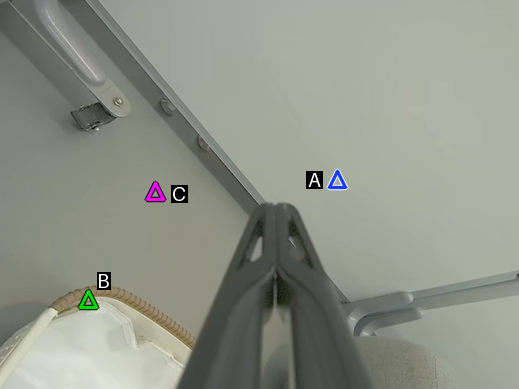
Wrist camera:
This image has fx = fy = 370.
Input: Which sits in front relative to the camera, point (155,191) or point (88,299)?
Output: Point (88,299) sits closer.
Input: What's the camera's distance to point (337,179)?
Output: About 27.4 inches.
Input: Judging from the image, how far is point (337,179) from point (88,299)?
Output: Roughly 19.0 inches.
